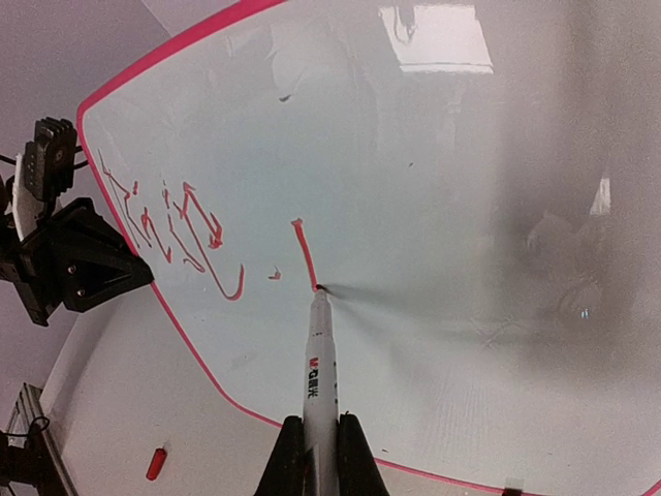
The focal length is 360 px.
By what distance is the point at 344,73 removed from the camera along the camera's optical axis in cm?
9.1

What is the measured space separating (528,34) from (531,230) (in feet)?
0.18

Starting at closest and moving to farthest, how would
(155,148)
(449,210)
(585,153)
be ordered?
1. (585,153)
2. (449,210)
3. (155,148)

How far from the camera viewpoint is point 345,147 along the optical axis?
0.11 meters

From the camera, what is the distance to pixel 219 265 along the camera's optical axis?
178mm

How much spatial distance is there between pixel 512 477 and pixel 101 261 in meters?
0.31

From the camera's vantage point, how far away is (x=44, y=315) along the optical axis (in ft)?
0.68

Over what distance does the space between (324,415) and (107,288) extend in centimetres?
21.3

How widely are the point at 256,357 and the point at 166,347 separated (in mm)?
260

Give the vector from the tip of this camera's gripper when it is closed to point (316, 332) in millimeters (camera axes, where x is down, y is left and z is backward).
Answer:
(-22, 4, -29)

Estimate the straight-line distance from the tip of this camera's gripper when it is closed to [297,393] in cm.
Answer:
13.6

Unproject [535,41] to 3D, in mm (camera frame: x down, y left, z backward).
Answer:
(-48, -50, -63)

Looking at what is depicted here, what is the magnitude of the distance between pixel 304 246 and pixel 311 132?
0.05 meters

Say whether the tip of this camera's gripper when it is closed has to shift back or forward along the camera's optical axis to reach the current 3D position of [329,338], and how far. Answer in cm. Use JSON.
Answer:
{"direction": "forward", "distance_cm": 2.5}

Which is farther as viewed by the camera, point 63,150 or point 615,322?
point 63,150

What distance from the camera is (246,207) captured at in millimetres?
142

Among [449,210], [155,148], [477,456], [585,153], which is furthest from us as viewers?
[477,456]

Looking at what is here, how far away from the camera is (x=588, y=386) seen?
0.11m

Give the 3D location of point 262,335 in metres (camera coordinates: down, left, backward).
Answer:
(0.049, 0.034, -0.198)

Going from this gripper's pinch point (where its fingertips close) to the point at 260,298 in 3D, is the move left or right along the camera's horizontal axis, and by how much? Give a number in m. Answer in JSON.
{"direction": "left", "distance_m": 0.033}

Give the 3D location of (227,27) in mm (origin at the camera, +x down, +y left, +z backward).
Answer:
(-71, 31, -97)

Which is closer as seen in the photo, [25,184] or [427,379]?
[427,379]

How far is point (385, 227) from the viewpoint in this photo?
116mm

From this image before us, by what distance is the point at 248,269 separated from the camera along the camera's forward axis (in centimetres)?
16.7

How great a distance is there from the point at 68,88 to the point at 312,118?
2.053 ft

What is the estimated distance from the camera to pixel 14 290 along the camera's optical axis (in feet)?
1.53

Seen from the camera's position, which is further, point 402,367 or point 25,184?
point 25,184
